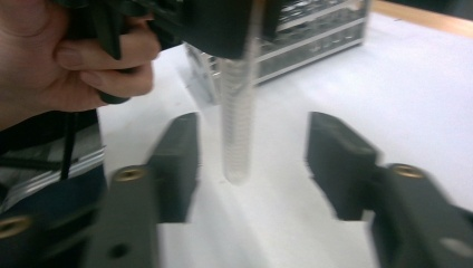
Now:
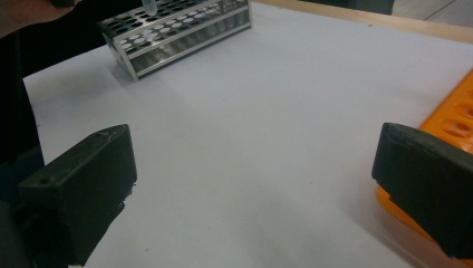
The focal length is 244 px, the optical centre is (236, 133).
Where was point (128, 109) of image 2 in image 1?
[208, 147]
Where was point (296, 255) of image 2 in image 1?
out of view
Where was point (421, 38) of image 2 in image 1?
out of view
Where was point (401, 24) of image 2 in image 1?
out of view
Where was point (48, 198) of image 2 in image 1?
on the gripper
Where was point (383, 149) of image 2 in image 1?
on the gripper
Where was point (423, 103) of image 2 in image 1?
out of view
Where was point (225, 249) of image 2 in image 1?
out of view
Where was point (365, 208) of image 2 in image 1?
out of view
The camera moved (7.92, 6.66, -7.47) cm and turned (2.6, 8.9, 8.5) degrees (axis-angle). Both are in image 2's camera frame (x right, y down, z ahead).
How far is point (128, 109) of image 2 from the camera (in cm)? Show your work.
In image 1: (208, 147)
Lens distortion: small
With the camera's turn undone = (208, 147) rotated by (-2.6, -8.9, -8.5) degrees = (172, 166)
Parallax in y = 166 - 109 = 57 px
Pixels from centre = 166 - 133 = 33 px
Depth = (focal length × move down - pixels from centre × move ahead) / parallax = (244 × 6.66 - 33 × (-7.47)) / 57 = (1625.04 - (-246.51)) / 57 = 1871.55 / 57 = 32.8 cm
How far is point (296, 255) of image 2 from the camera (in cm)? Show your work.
In image 1: out of view, so can't triangulate
Depth ≈ 16.7 cm
